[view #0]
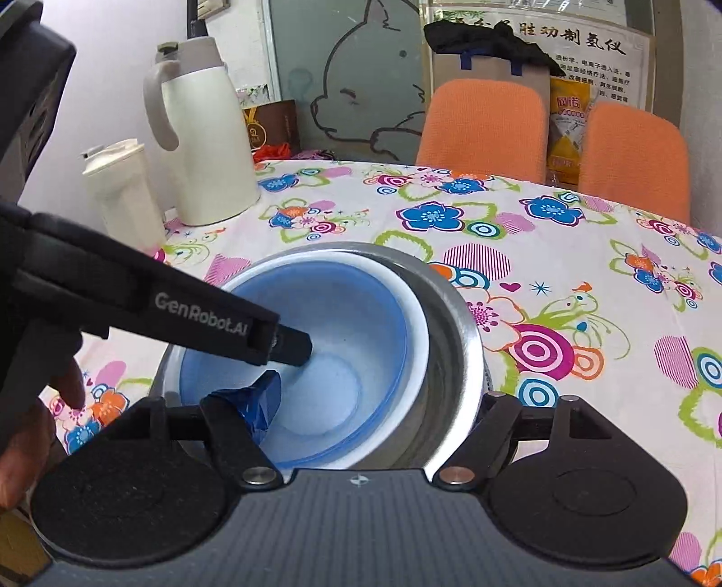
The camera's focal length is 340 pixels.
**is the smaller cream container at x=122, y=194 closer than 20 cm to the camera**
No

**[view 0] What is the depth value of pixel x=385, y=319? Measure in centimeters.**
13.8 cm

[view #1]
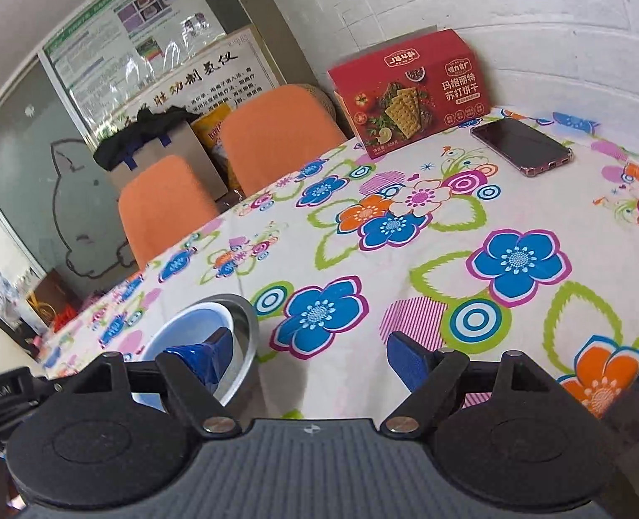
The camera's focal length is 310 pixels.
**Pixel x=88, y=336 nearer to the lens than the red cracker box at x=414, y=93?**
No

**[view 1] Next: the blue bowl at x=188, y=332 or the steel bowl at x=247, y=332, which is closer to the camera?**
The steel bowl

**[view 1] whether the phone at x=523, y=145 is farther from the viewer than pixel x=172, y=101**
No

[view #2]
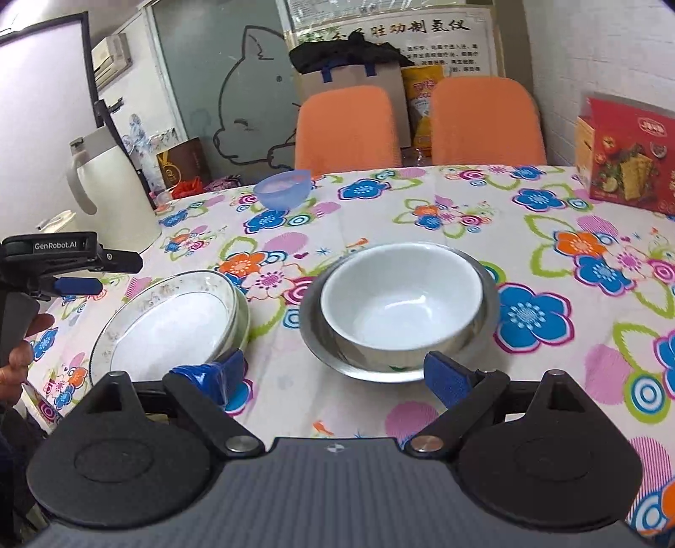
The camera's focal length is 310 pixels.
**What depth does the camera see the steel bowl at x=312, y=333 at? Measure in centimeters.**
20.9 cm

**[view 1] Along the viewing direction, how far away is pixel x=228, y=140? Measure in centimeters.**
93.2 cm

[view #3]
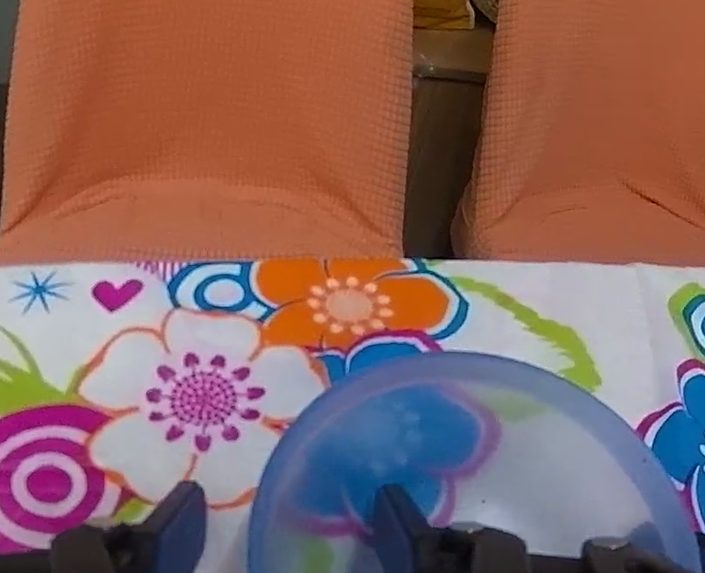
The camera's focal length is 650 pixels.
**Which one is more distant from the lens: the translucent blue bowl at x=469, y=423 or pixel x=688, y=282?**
Pixel x=688, y=282

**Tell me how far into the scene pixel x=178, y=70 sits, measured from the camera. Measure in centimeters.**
55.9 cm

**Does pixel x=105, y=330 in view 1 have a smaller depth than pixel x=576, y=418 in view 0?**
No

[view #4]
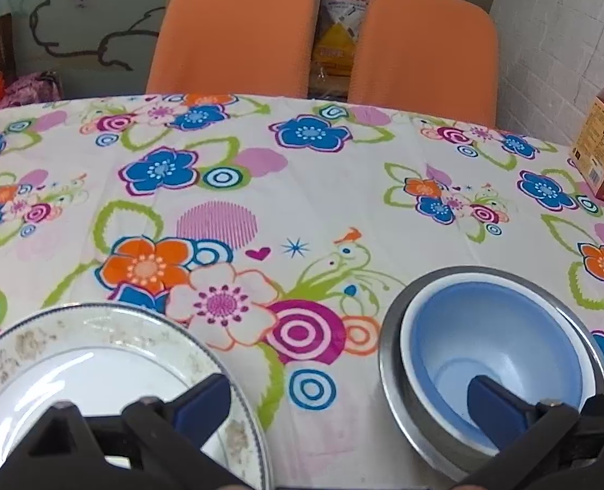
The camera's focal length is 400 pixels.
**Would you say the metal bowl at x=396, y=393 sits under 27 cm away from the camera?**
Yes

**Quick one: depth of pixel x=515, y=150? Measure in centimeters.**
47.7 cm

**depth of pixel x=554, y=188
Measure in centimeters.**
41.6 cm

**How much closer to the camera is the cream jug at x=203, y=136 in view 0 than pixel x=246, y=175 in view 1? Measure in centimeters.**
61.0 cm

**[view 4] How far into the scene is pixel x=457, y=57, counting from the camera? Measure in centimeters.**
84.2 cm

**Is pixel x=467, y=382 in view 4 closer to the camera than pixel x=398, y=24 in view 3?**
Yes

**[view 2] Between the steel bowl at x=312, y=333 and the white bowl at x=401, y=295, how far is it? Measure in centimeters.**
10.0 cm

